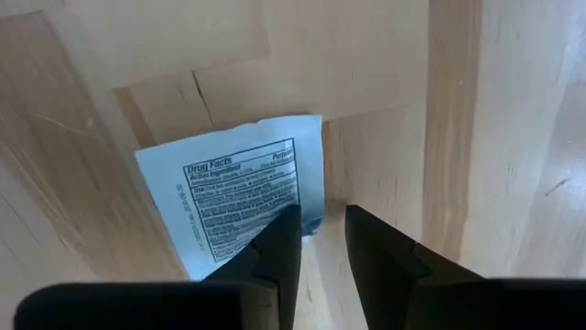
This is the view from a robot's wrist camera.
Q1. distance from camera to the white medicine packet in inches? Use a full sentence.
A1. Along the camera's viewing axis, the white medicine packet is 4.0 in out.

